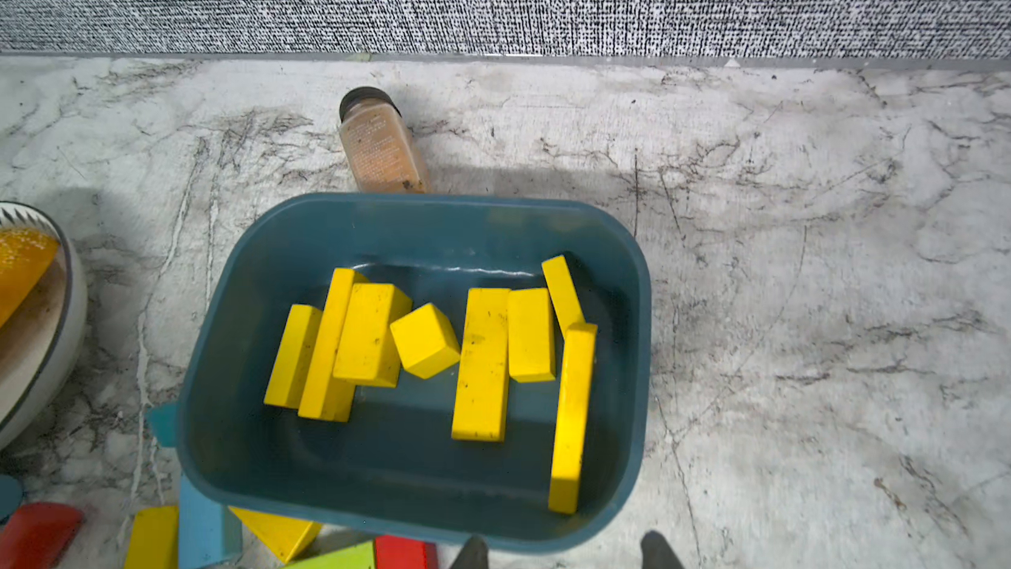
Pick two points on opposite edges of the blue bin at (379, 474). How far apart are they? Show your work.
Real size ≈ 16.6 cm
Edge pixels: (397, 535), (439, 196)
Size in the image = √((439 - 397)² + (535 - 196)²) = 342 px
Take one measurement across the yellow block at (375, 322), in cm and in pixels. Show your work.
Real size ≈ 6.0 cm
Edge pixels: (363, 384), (383, 284)
Size in the image = √((383 - 363)² + (384 - 284)²) = 102 px
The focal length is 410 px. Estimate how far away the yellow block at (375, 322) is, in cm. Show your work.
Distance = focal length × real size / size in the image = 410 × 6.0 / 102 = 24.1 cm
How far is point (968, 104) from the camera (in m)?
0.28
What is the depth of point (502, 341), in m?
0.26
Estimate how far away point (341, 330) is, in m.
0.26
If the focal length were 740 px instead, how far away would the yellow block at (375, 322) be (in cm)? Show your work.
Distance = focal length × real size / size in the image = 740 × 6.0 / 102 = 43.5 cm
